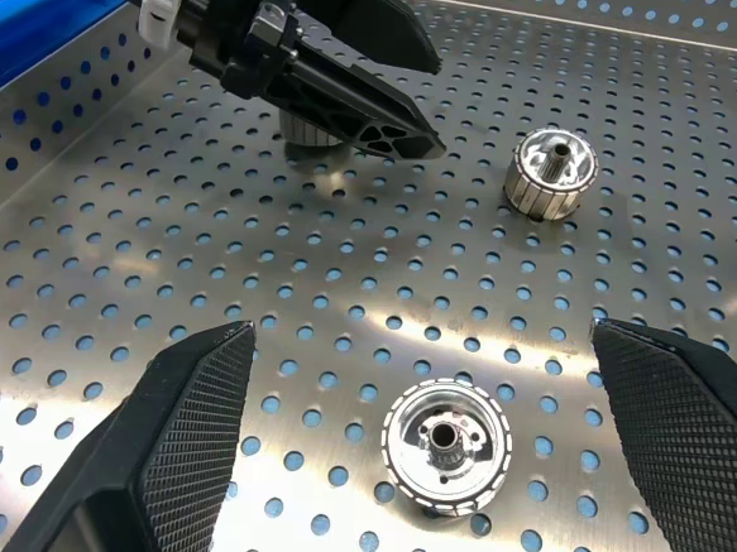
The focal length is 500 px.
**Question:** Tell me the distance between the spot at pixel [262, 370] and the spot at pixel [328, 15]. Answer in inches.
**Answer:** Close to 6.2 in.

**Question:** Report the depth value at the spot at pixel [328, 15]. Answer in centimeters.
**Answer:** Close to 22.2 cm.

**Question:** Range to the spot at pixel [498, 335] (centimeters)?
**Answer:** It's roughly 20.6 cm from the lens.

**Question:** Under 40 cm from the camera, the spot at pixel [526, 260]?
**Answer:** yep

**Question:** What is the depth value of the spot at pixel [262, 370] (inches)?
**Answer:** It's roughly 7.5 in from the lens.

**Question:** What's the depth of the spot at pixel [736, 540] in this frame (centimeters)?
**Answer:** Maybe 6.4 cm.

